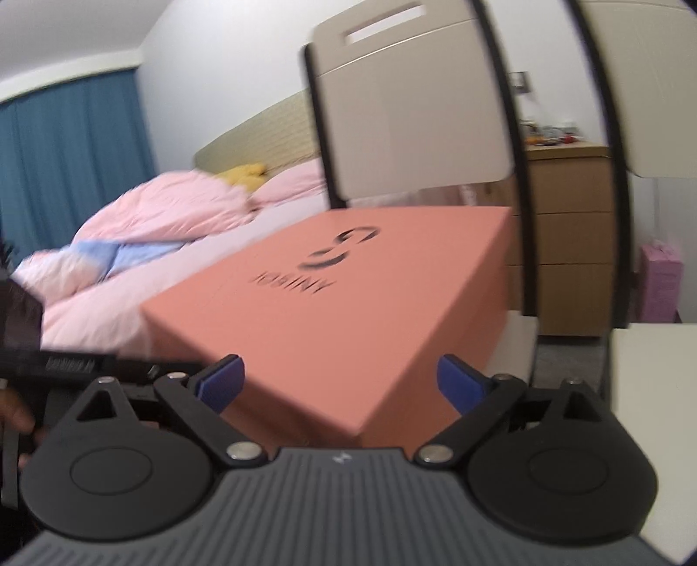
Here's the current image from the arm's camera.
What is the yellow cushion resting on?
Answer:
The bed
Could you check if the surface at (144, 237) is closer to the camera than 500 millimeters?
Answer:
No
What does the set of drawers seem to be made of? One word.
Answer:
Wood
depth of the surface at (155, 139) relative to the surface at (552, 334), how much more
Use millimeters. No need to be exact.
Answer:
1667 millimeters
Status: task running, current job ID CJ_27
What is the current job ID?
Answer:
The current job ID is CJ_27.
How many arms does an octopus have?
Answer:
An octopus has eight arms.
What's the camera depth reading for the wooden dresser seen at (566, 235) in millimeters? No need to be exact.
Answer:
703 millimeters
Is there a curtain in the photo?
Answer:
Yes, there is a curtain on the left.
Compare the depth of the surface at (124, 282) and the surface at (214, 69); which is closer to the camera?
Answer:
The surface at (124, 282)
